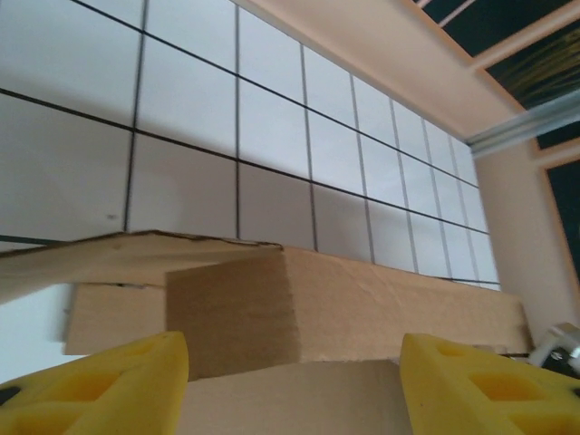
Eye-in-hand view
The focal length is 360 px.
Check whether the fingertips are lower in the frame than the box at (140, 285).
yes
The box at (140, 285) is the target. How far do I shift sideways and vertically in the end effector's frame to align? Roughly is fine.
left 11 centimeters and down 8 centimeters
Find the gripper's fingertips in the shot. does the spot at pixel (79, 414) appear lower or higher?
lower
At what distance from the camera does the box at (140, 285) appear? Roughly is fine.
about 26 centimeters
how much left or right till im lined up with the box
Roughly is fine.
left 11 centimeters
